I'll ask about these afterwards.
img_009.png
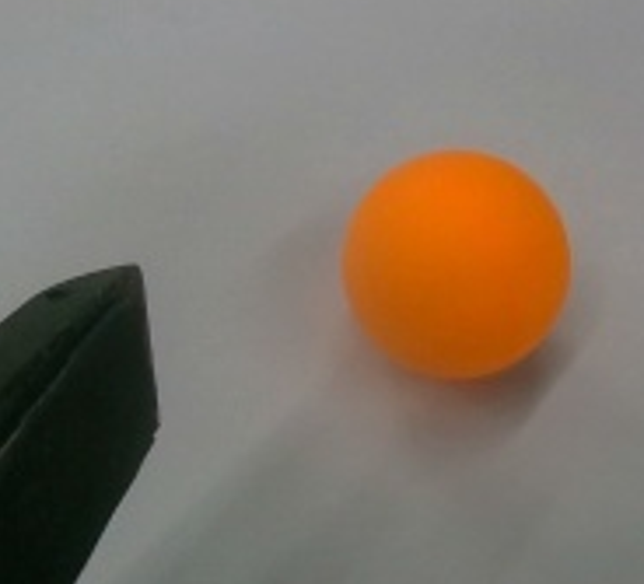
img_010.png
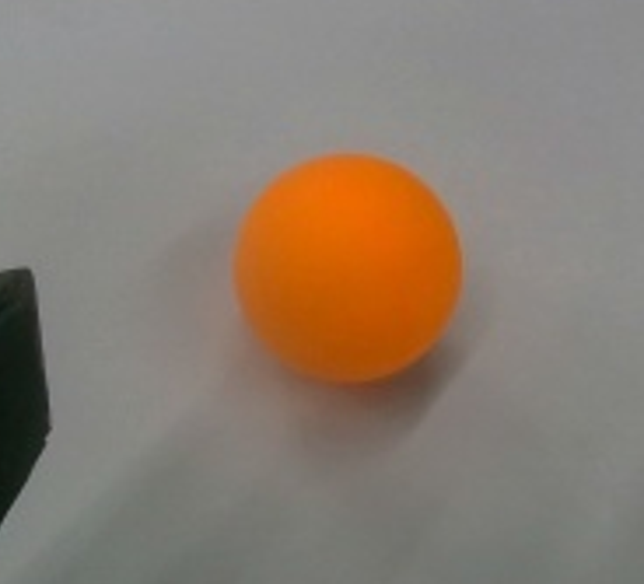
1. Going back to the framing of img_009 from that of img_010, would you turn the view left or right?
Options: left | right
left
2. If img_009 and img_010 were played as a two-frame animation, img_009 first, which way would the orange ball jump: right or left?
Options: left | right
left
